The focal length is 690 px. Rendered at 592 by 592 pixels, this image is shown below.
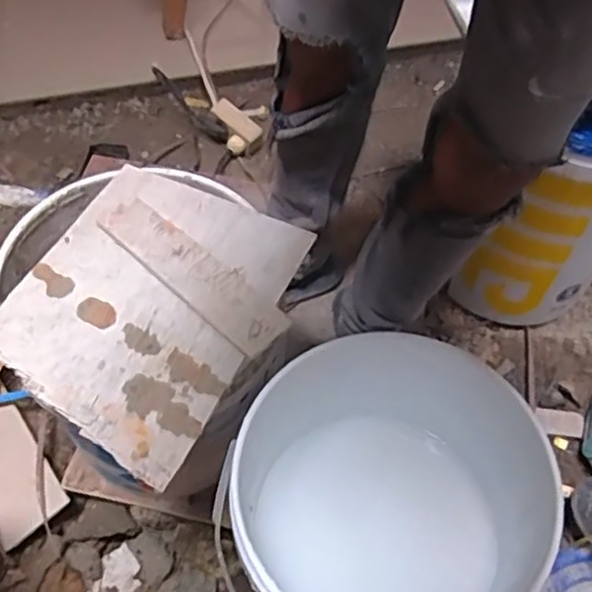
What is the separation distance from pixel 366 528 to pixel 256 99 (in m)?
0.89

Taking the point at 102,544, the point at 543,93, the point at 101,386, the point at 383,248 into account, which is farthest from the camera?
the point at 102,544

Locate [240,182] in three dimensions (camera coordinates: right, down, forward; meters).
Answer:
(-0.105, -0.214, 1.298)

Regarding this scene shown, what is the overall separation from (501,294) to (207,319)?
1.855 ft

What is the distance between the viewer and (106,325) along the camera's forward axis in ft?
2.21

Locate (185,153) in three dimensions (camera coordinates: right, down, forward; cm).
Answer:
(-21.3, -27.4, 132.7)

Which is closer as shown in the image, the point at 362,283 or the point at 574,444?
the point at 362,283

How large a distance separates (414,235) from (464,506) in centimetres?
37.8

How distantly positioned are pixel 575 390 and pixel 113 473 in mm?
701

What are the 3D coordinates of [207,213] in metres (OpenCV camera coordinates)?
(-0.098, -0.091, 0.766)

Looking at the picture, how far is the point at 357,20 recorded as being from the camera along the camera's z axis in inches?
26.95

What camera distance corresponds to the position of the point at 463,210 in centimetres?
68.9

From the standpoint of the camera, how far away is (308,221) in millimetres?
978

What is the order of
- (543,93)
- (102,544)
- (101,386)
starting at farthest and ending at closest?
(102,544) > (101,386) > (543,93)

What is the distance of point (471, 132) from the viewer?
2.037 feet

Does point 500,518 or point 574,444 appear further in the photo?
point 574,444

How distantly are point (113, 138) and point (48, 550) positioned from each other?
0.77m

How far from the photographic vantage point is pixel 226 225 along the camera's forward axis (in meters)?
0.76

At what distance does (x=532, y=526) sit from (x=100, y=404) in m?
0.42

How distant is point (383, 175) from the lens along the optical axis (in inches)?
51.16

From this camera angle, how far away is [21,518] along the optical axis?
925 mm

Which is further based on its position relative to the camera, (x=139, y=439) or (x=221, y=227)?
(x=221, y=227)

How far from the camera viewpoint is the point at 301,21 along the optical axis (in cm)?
68.7
